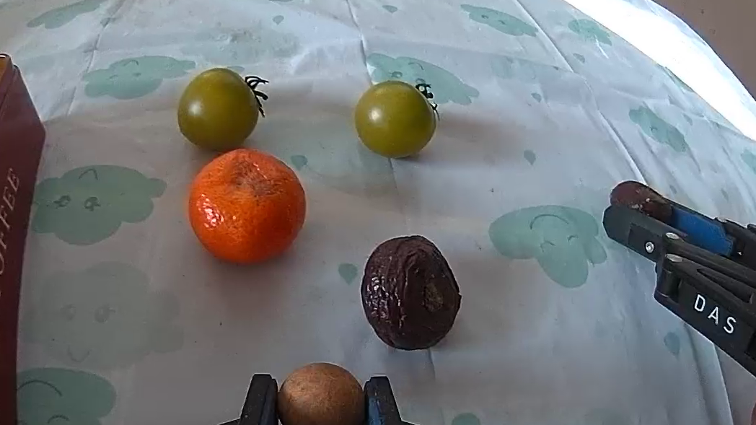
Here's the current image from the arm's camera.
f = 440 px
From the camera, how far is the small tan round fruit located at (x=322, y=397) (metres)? 0.105 m
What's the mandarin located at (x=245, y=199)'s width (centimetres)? 4.1 cm
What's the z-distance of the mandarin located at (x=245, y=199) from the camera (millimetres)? 145 mm
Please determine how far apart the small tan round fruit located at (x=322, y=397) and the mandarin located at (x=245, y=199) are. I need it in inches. 2.8 in
